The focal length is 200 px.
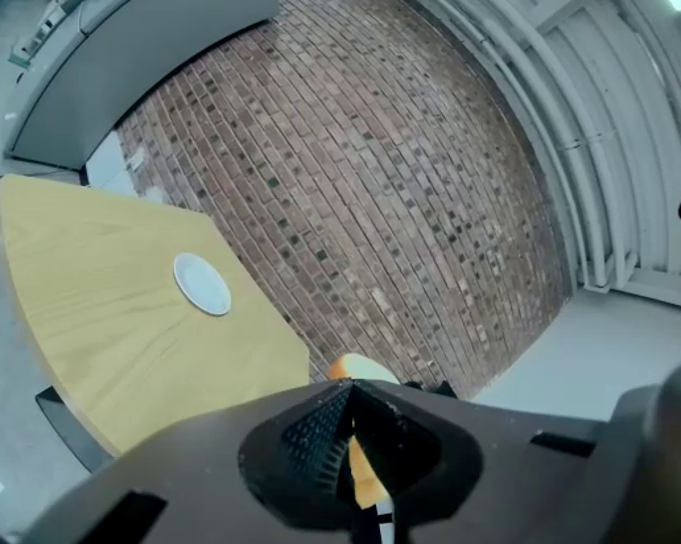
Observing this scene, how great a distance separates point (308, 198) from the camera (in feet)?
2.846

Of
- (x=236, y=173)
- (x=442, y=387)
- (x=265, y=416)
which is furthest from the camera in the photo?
(x=442, y=387)

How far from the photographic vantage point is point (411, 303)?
967mm

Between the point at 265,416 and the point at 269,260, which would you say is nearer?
the point at 265,416

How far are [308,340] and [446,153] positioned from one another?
121.5cm

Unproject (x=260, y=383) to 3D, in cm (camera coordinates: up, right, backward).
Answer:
(-23.6, -17.3, -37.6)

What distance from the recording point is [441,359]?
102.9cm

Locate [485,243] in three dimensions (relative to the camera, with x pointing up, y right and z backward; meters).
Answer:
(0.169, 0.822, -0.970)

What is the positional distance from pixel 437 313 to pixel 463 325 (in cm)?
21.5

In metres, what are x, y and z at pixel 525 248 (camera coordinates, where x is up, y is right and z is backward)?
(0.165, 1.221, -1.007)

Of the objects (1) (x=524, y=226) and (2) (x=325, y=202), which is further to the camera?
(1) (x=524, y=226)

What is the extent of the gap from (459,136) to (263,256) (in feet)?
4.048

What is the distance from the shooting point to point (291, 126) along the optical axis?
819 mm

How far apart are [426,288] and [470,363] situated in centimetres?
64.5

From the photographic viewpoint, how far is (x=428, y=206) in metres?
0.919

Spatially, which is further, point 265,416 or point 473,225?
point 473,225

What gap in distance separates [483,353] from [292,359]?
121.2 centimetres

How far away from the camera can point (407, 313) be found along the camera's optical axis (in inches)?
38.26

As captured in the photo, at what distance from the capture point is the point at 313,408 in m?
0.069

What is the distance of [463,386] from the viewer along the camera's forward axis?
3.535 feet

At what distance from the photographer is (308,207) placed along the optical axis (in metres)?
0.872

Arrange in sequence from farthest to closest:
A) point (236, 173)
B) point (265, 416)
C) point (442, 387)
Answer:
point (442, 387), point (236, 173), point (265, 416)

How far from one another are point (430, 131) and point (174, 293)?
1246mm
